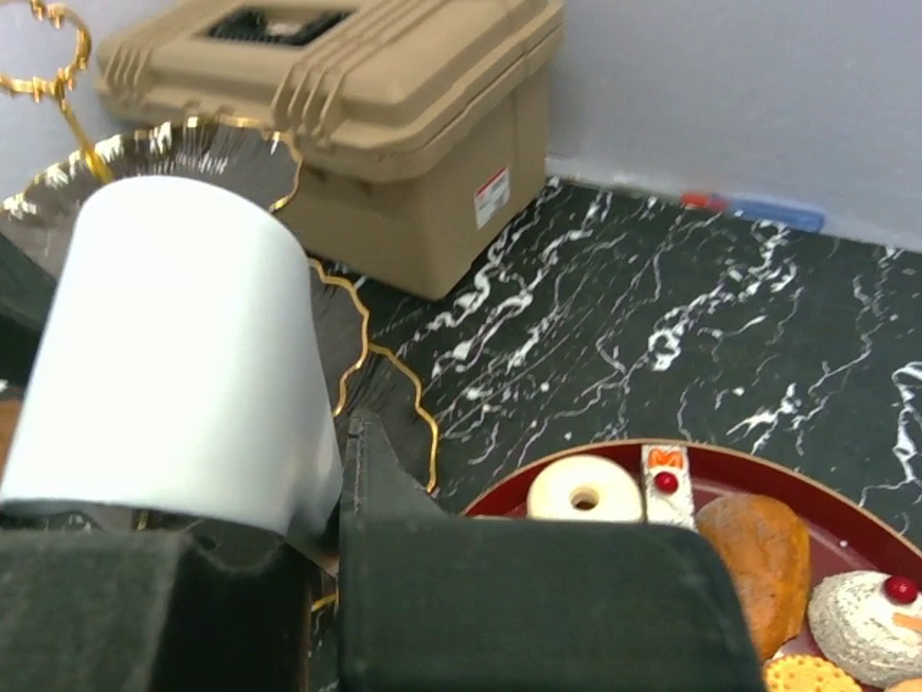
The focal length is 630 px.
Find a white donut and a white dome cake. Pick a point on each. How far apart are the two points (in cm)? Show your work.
White donut: pixel (585, 490), depth: about 39.5 cm
White dome cake: pixel (886, 655), depth: about 30.2 cm
Offset across the image: about 13.1 cm
Depth offset = 39.5 - 30.2 = 9.3 cm
Total distance = sqrt(offset across the image^2 + depth offset^2) = sqrt(13.1^2 + 9.3^2) = 16.1 cm
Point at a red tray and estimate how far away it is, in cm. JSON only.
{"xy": [862, 544], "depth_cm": 35.0}
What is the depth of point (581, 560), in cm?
3.3
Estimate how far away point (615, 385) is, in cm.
47.7
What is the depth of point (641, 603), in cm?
3.1
